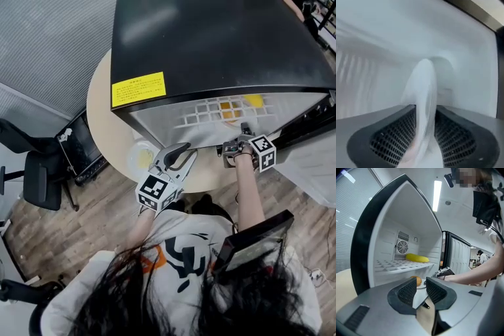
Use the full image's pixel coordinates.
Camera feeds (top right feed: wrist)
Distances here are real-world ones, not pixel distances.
> Measure the straight-line distance from pixel (437,112) to pixel (451,66).
around 0.045 m
> Distance from pixel (476,107) to pixel (464,35)?
around 0.059 m
> What's the depth of pixel (341,61) in this frame?
around 0.198 m
